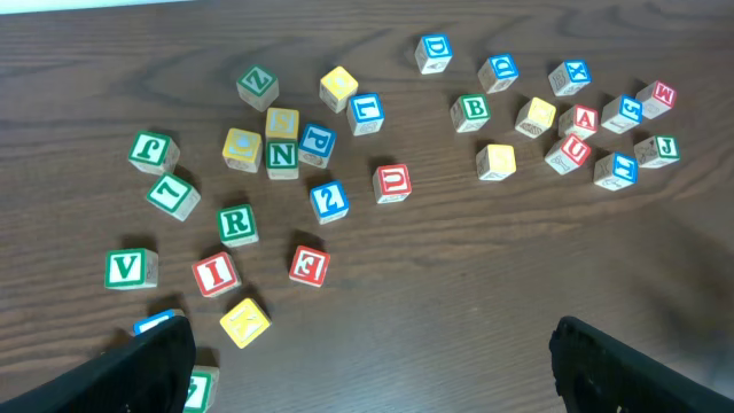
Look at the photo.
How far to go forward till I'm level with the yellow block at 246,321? approximately 166mm
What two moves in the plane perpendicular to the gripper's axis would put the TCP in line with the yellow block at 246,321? left 103mm, then down 151mm
